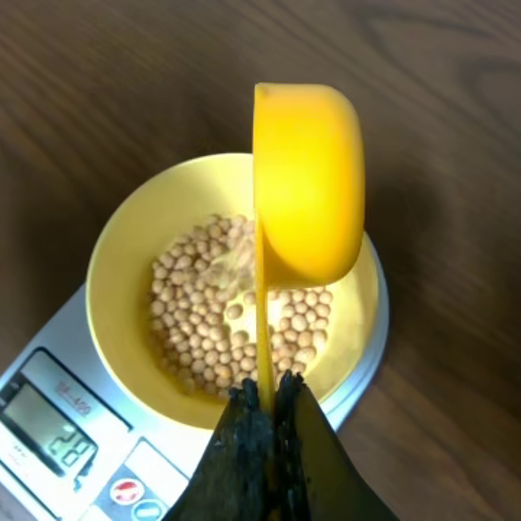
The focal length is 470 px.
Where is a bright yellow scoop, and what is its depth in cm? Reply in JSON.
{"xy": [308, 168], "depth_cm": 11.3}
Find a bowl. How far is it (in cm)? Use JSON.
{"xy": [201, 187], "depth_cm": 22.0}
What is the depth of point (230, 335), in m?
0.223
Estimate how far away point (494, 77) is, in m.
0.329
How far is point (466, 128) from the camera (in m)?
0.314
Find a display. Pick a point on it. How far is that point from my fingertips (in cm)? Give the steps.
Where the fingertips would meet: pixel (256, 430), depth: about 9.5 cm
Display: pixel (64, 449), depth: about 23.2 cm
Forward = object depth - fingertip depth = 23.2 - 9.5 = 13.7 cm
Right of the fingertips: about -9.6 cm
Down from the fingertips: about 6.1 cm
Total distance = sqrt(forward^2 + right^2 + down^2) = sqrt(13.7^2 + (-9.6)^2 + 6.1^2) = 17.8 cm
